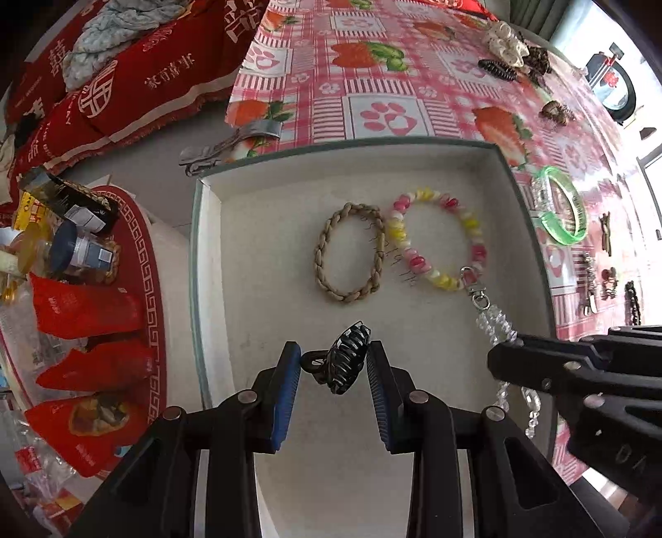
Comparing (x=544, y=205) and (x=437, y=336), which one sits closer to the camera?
(x=437, y=336)

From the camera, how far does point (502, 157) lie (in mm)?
134

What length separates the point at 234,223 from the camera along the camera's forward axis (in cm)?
16.1

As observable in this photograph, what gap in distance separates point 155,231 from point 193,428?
1.597 ft

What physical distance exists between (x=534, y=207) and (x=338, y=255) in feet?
0.586

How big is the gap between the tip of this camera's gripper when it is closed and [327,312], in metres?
0.025

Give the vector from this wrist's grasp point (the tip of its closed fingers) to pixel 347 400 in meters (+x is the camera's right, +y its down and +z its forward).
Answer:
(0.008, 0.035, 0.009)

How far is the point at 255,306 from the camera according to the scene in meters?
0.151

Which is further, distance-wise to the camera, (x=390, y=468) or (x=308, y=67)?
(x=308, y=67)

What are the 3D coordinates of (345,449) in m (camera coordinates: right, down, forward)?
(0.007, 0.103, 0.134)

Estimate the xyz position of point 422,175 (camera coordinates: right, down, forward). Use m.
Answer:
(0.062, -0.075, 0.160)

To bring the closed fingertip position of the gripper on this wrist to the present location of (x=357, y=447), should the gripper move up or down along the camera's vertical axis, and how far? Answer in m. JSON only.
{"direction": "down", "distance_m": 0.067}

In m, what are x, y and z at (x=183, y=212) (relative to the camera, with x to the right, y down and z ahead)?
(-0.529, -0.247, 0.761)

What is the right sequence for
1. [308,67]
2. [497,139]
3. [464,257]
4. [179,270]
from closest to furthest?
[464,257], [497,139], [308,67], [179,270]

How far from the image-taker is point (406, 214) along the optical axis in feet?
0.514

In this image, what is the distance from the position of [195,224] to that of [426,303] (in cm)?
14.7

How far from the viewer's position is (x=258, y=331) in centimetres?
14.9

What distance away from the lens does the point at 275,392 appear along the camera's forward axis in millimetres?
80

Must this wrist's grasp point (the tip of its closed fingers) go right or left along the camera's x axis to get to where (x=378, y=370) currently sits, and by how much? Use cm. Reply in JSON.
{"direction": "right", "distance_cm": 1.8}

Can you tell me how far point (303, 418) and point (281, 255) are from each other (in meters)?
0.101

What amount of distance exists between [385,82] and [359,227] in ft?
0.553

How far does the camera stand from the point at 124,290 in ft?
1.121

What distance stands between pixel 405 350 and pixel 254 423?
10.0cm

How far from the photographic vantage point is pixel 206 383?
11.7 cm

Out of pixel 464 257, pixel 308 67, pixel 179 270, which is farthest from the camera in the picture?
pixel 179 270

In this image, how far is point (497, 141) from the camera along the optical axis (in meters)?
0.176

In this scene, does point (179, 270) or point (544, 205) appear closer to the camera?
point (544, 205)
